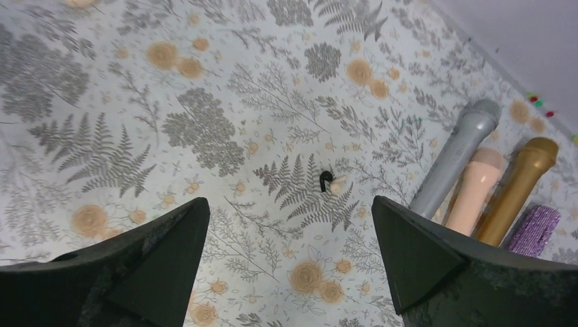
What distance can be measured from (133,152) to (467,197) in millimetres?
472

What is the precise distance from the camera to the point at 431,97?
18.55 inches

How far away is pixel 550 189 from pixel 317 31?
18.41 inches

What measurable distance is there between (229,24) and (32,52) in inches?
10.11

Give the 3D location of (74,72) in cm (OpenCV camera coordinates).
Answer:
(-28.6, -12.4, 38.4)

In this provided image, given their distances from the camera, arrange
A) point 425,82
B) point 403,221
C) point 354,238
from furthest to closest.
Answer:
point 425,82 → point 354,238 → point 403,221

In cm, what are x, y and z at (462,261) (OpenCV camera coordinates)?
(4.1, 2.3, 7.1)

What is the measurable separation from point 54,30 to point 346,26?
0.408m

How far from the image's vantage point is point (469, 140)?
17.13 inches

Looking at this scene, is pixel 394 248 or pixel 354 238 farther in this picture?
pixel 354 238

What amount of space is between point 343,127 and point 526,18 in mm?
315

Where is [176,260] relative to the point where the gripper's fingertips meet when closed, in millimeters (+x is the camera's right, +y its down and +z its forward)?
(-42, 16, -41)

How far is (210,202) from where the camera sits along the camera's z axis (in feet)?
1.299

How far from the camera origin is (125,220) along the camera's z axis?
375 millimetres

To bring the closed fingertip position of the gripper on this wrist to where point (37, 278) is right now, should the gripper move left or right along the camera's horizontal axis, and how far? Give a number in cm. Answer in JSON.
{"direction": "left", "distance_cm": 4.3}

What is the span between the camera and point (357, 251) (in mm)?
423

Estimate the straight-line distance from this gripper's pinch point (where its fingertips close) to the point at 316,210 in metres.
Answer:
0.276

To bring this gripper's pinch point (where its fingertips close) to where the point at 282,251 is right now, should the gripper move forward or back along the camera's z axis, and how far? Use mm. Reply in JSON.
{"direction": "forward", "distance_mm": 256}

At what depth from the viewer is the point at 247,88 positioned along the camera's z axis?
0.421 meters

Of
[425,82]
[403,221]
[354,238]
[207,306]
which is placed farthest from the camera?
[425,82]

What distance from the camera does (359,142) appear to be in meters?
0.442

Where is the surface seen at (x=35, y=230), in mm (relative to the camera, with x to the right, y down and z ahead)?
(-314, 78, 357)

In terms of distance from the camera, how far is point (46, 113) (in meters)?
0.373

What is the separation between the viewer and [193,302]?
379 millimetres

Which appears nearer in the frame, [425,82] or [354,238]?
[354,238]

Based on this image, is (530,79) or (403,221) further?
(530,79)

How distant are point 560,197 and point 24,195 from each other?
795 millimetres
